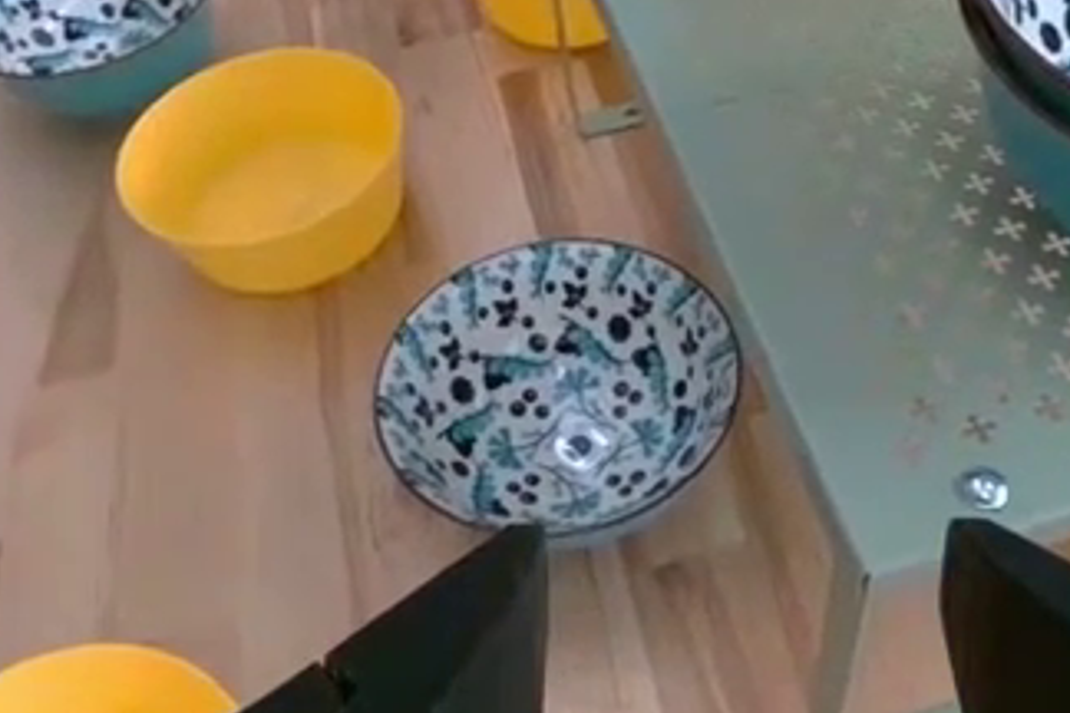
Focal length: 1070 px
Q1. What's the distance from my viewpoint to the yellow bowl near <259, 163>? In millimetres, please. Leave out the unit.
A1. 492

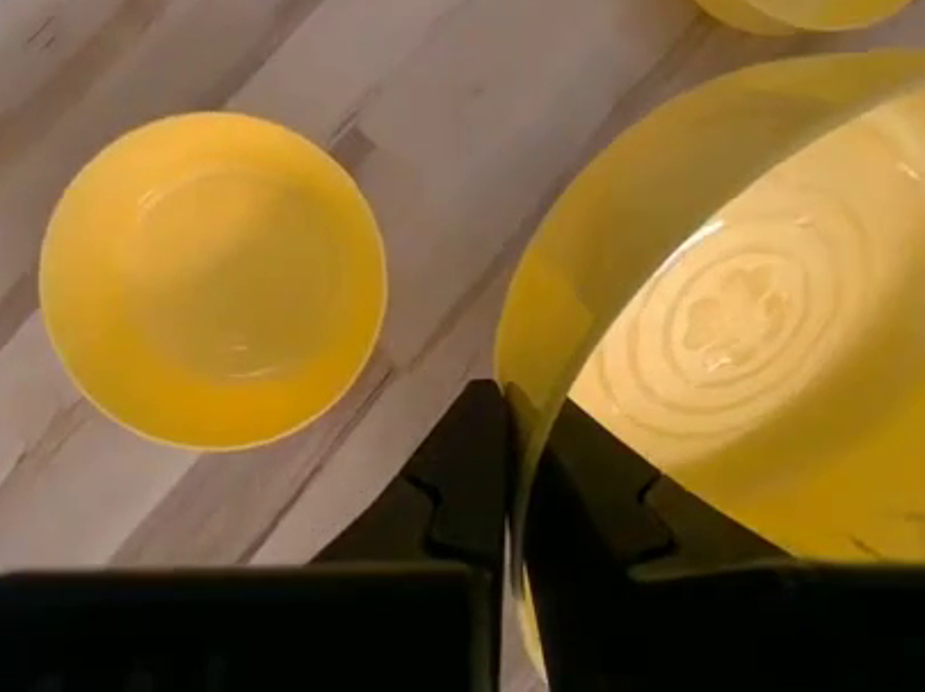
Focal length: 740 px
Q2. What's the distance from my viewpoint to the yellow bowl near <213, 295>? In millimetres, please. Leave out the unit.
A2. 302

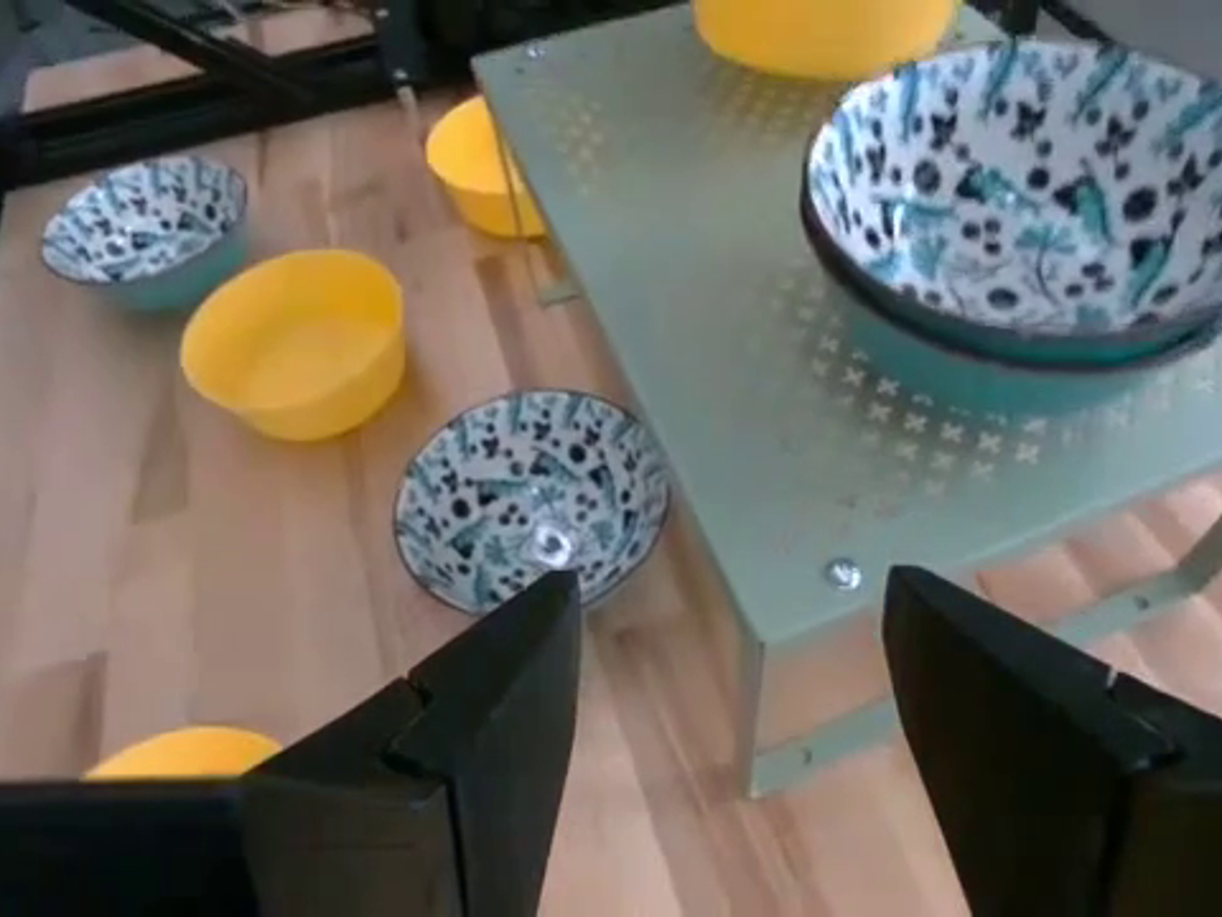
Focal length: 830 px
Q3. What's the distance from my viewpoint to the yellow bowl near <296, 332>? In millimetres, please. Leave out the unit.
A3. 494

